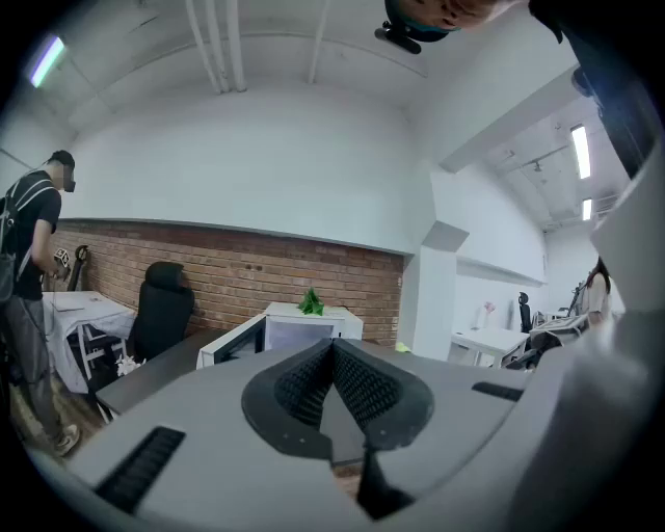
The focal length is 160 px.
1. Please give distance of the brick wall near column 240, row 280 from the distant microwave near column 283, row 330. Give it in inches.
16.6 inches
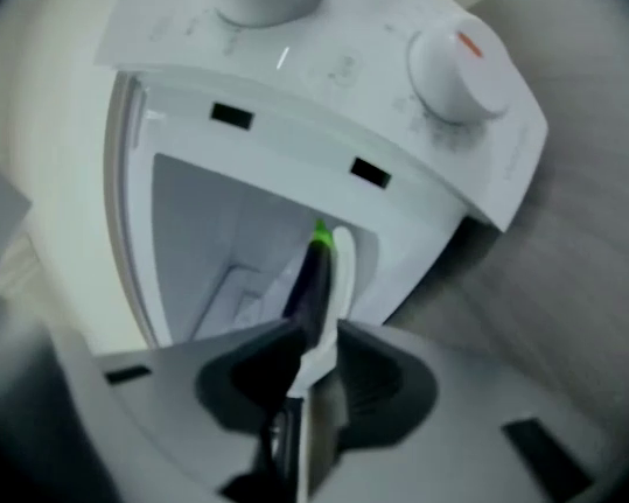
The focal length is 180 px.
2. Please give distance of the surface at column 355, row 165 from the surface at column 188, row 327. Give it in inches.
11.4 inches
